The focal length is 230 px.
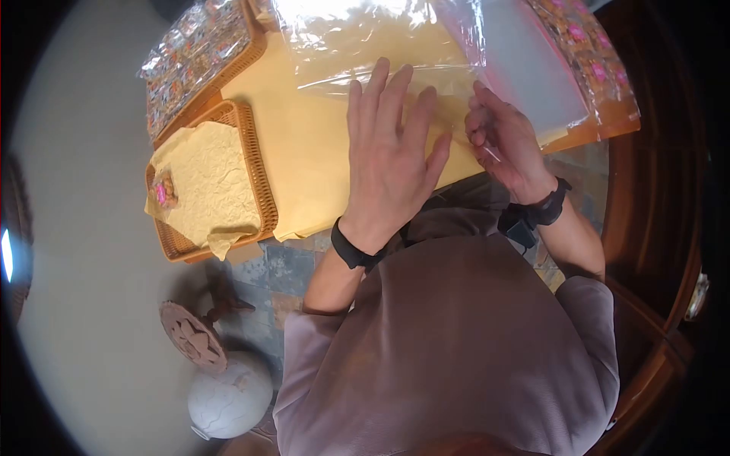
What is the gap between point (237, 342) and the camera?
1.460m

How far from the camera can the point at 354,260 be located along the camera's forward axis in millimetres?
252

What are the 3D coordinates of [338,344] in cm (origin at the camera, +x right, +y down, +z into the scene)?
(-2.6, 15.6, 26.6)

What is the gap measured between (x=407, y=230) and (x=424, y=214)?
6.3 centimetres

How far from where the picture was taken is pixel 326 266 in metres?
0.289

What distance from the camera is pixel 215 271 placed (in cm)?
134.1

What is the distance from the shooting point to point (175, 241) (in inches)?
17.43

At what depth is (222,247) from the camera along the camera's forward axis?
1.146ft

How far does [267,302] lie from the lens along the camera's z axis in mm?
1339

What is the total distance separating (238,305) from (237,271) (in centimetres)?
27.0

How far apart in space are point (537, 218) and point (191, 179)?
0.591 metres

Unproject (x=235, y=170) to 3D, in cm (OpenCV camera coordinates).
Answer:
(-21.9, -8.9, 36.7)

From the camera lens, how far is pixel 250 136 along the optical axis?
34.2 centimetres

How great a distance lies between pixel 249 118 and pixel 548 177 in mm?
440

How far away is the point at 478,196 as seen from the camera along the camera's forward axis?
0.527 m

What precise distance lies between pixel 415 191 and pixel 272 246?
117.1cm

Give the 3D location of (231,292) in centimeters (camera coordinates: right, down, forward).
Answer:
(-87.4, 48.8, 137.4)
